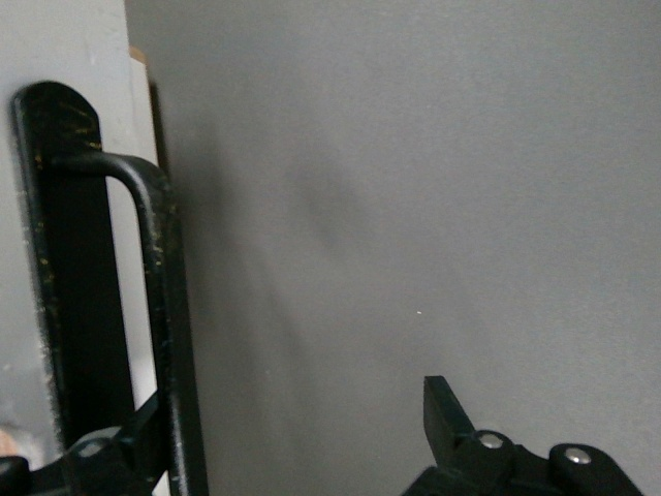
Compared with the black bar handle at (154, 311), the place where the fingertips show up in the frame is lower.
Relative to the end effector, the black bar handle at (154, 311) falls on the left.
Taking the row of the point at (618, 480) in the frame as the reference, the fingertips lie above it.
